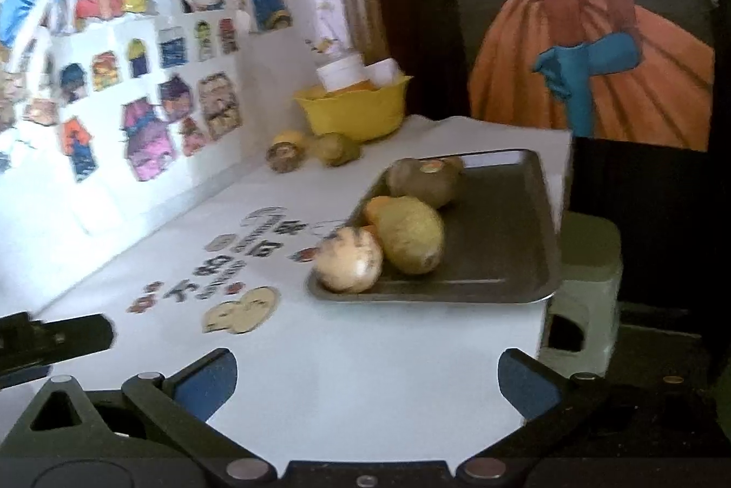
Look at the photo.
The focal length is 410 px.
1. Find a yellow-green mango. Give the pixel, then the depth in centimeters.
[412, 234], 31.6 cm
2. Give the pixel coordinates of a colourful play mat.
not in view
3. Can you tell how far the yellow bowl is from the camera (centimeters)? Digits only.
62.1
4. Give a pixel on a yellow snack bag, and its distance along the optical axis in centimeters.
yellow snack bag not found
5. Where in the image do you see a sticker, and how far from the camera (in centimeters)?
[431, 166], 41.1 cm
